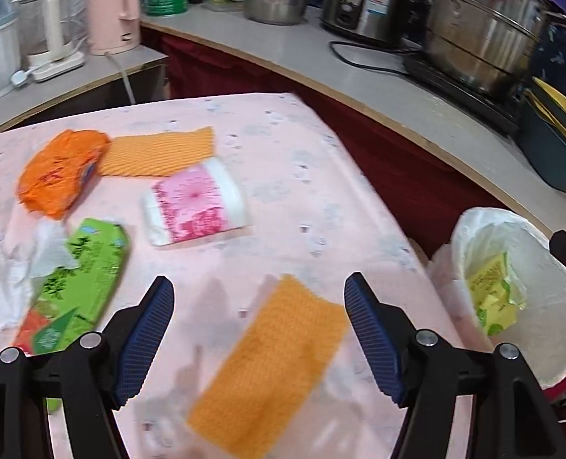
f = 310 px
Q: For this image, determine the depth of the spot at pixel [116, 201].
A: 0.281 m
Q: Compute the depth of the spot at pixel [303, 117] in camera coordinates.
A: 0.424 m
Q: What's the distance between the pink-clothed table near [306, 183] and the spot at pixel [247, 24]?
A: 0.561 m
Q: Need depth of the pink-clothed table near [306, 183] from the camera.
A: 0.337 m
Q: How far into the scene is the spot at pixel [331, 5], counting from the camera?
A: 0.615 m
